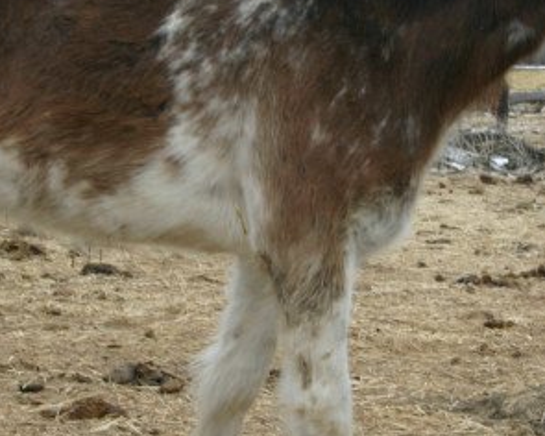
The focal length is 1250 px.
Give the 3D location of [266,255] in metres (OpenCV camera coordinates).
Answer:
(-0.02, 0.12, 3.98)

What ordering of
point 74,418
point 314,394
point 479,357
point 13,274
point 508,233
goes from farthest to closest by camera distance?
point 508,233 > point 13,274 > point 479,357 > point 74,418 > point 314,394

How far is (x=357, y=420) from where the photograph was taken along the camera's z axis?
600 centimetres

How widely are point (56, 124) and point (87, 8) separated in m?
0.43

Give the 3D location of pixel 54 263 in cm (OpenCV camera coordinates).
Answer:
(-168, 35, 964)

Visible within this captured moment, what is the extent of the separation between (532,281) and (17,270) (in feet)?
12.9

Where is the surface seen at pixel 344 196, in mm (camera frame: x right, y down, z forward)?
(226, -67, 3922)

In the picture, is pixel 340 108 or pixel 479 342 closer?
pixel 340 108

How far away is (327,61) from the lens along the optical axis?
404 cm

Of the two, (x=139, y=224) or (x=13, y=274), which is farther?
(x=13, y=274)

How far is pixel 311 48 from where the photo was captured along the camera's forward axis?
4.06m

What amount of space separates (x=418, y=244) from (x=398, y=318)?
2.97 m

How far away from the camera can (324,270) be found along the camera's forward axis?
12.8 ft

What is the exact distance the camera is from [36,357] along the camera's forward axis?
700cm

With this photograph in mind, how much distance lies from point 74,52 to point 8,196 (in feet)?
1.75

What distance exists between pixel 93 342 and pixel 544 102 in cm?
2153

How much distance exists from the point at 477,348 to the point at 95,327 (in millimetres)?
2342

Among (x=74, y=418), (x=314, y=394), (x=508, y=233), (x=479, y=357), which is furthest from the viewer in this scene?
(x=508, y=233)

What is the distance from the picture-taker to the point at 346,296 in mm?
3938

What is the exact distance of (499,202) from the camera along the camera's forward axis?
14.2 metres

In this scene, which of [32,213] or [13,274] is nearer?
[32,213]

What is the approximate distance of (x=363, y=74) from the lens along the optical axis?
403 centimetres

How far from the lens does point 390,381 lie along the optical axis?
264 inches
